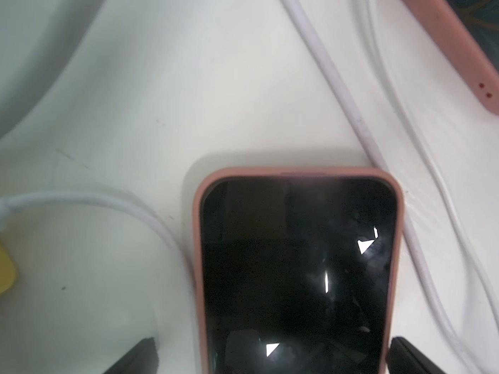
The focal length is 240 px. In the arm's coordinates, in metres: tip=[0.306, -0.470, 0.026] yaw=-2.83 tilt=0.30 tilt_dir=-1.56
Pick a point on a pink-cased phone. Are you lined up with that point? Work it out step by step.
Pink-cased phone: pixel (295, 296)
Going straight down, the gripper lands at: (271, 346)
Offset right in the image ~ 0.008 m
Offset up in the image ~ 0.022 m
Image right, in the arm's axes = (cos(yaw), sin(yaw)) = (cos(-2.83), sin(-2.83)) = (-0.952, -0.307)
Image up, in the arm's axes = (-sin(yaw), cos(yaw)) = (0.307, -0.952)
Move = offset right * image right + offset up * image up = 0.008 * (-0.952, -0.307) + 0.022 * (0.307, -0.952) = (-0.001, -0.023) m
Target = tip + move = (0.306, -0.470) + (-0.001, -0.023) = (0.305, -0.493) m
Distance to move = sqrt((-0.001)**2 + (-0.023)**2) = 0.023 m
Lined up (within 0.02 m)? 0.023 >= 0.02, so no
